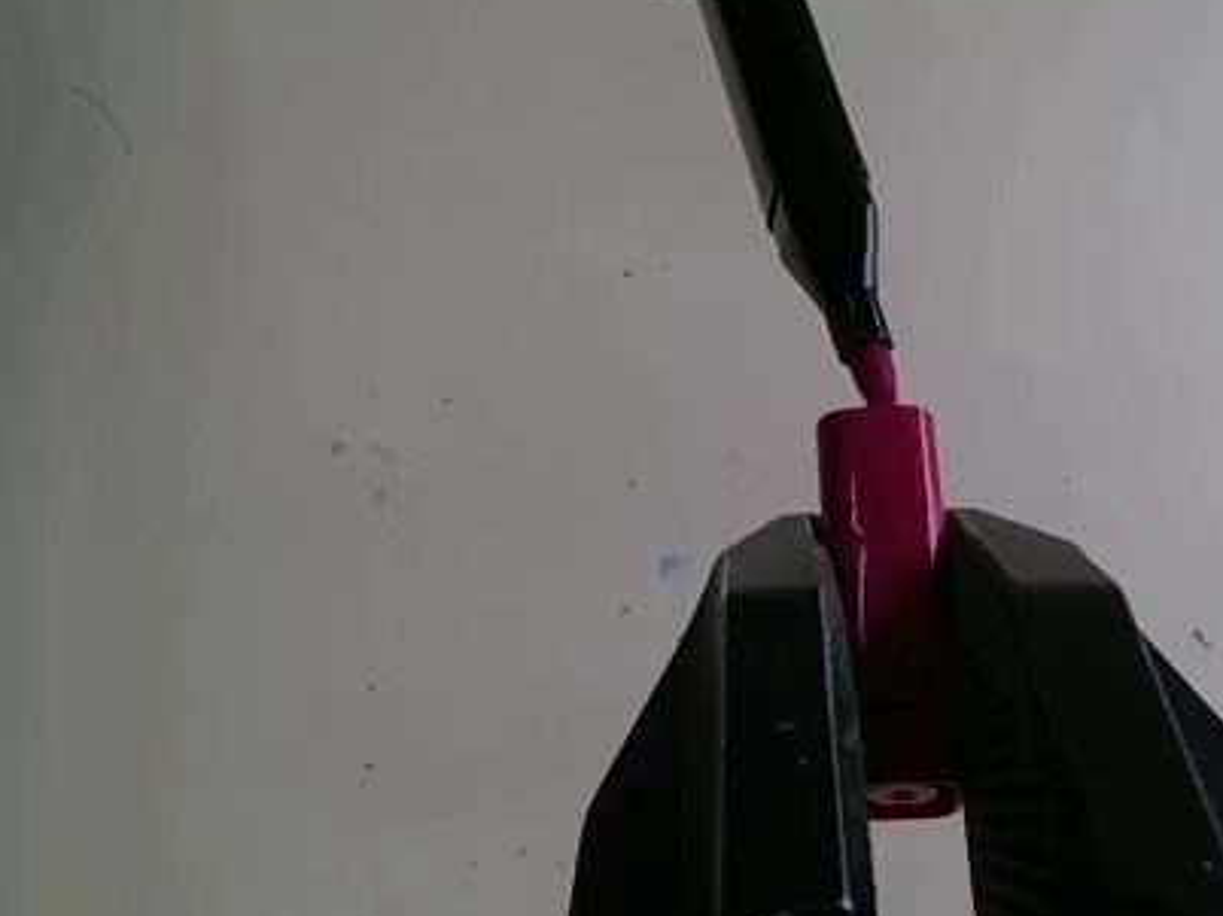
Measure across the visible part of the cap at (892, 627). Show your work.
Physical span ~ 3.3 cm
Endpoints: (874, 405), (908, 817)
Apparent span = sqrt((908 - 874)**2 + (817 - 405)**2) = 413 px
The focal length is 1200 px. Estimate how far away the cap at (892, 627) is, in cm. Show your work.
Depth = focal length * physical span / apparent span = 1200 * 3.3 / 413 = 9.6 cm
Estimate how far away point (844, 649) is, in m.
0.08
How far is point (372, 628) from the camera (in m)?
0.18
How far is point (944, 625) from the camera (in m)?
0.09
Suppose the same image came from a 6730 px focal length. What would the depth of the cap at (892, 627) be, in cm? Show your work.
Depth = focal length * physical span / apparent span = 6730 * 3.3 / 413 = 53.8 cm
